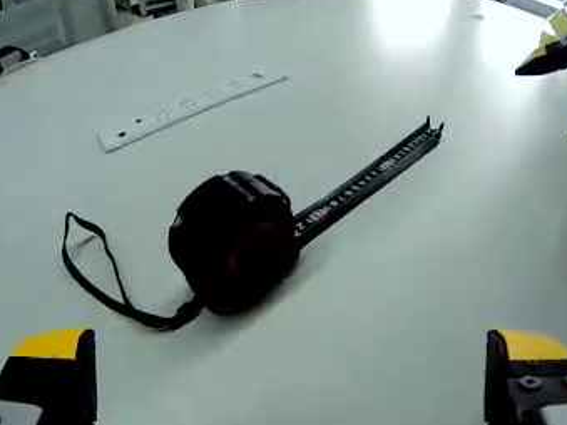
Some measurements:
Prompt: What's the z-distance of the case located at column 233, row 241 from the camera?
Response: 0.21 m

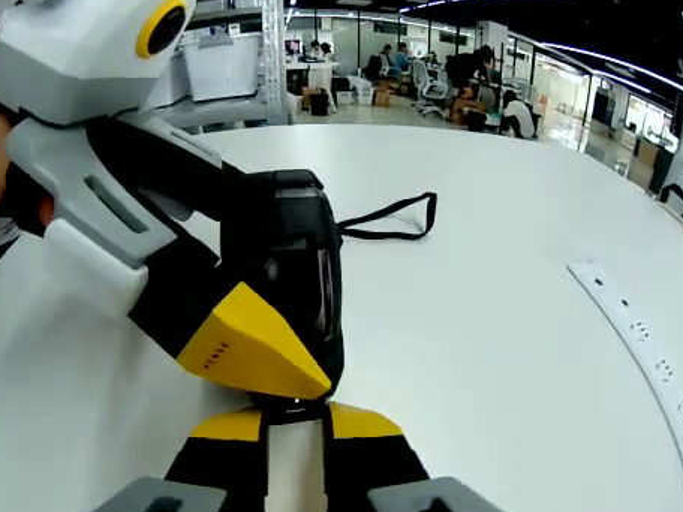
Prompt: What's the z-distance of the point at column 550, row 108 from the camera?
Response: 4.12 m

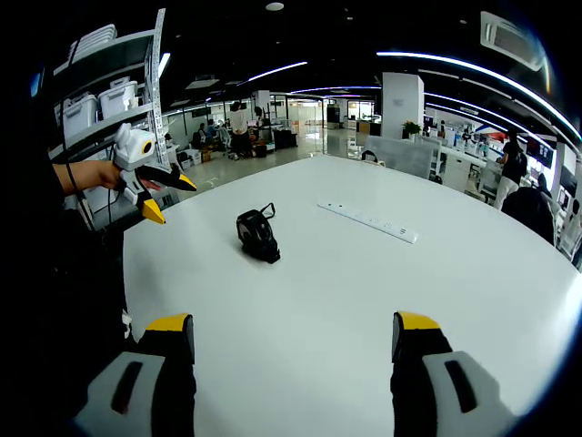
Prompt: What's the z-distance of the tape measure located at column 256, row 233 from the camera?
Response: 0.36 m

